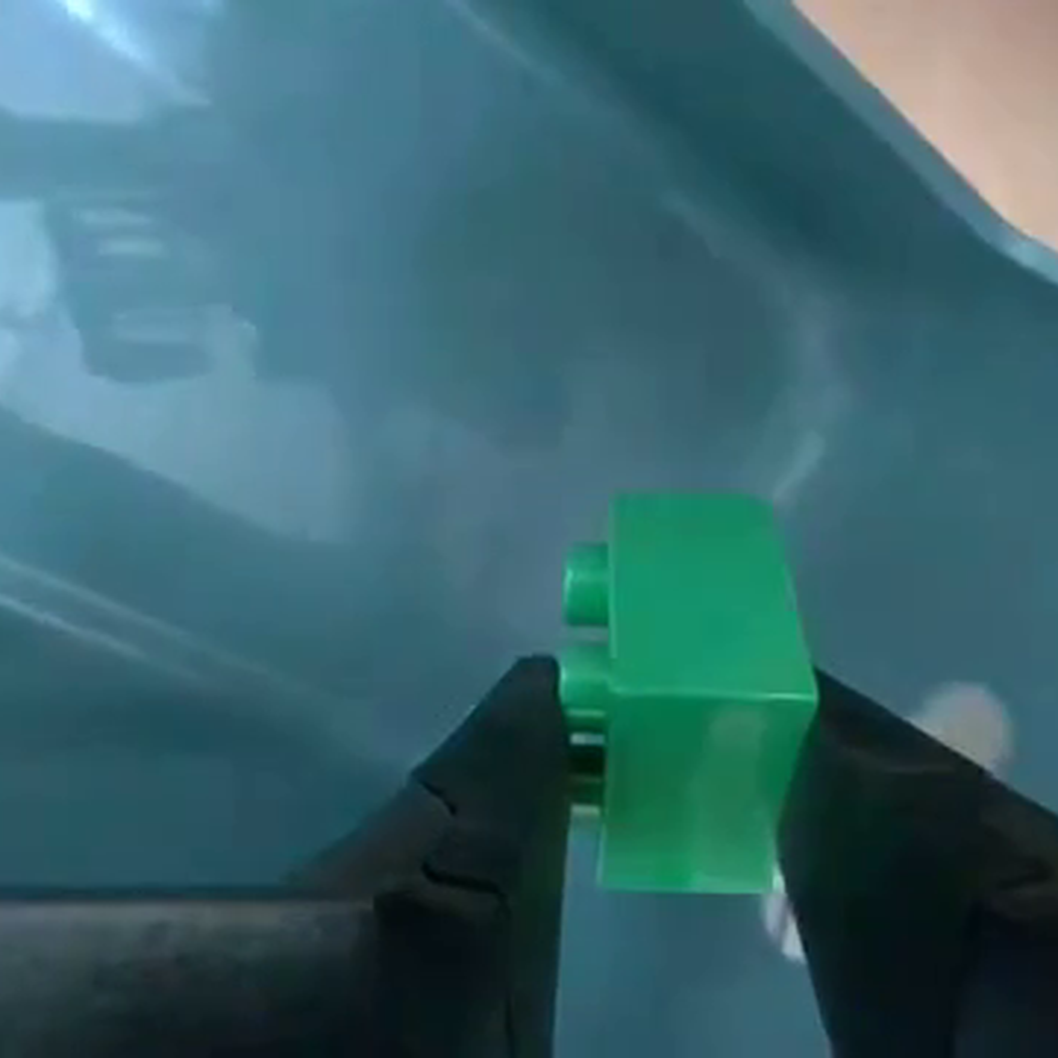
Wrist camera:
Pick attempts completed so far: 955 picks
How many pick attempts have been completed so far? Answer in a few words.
955 picks
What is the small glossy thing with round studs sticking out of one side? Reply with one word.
Block
What's the actual width across the green block @ [692, 692]? Tell me briefly.
It measures about 0.023 m.
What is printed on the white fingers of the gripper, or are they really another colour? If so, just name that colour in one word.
Black
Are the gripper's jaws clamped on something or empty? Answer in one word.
Clamped
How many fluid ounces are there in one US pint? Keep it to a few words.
16 fluid ounces
